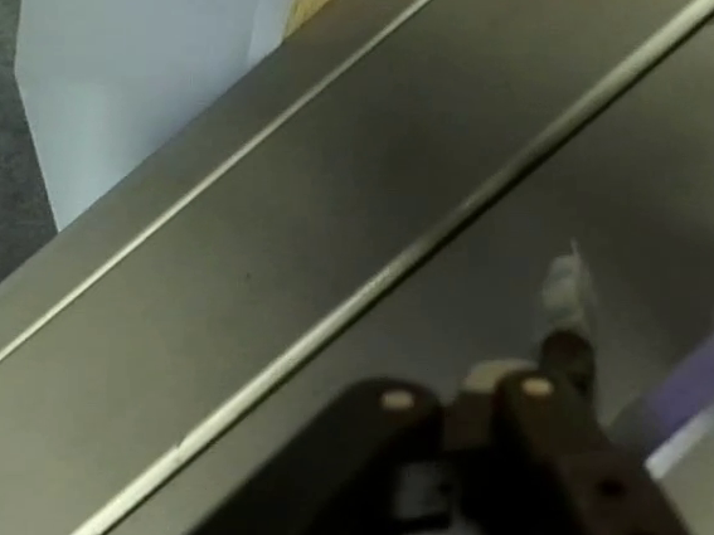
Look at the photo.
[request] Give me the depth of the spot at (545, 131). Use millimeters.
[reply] Around 230 mm
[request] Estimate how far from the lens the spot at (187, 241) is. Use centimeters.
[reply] Around 28.5 cm
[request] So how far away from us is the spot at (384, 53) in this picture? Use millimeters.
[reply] Around 286 mm
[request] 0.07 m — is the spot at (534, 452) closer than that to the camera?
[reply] No
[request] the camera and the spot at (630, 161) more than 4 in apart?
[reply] Yes
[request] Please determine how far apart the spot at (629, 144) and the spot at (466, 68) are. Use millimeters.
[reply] Around 62 mm
